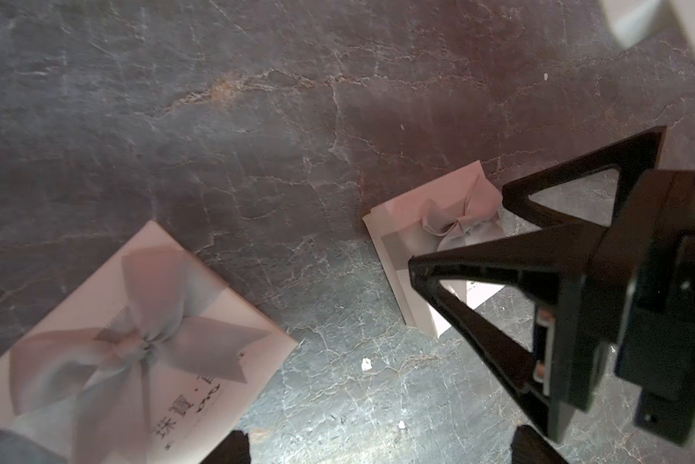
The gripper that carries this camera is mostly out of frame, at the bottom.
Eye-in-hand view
### Relative to the TCP, is the grey bow @ [93, 364] off to the right?
Nope.

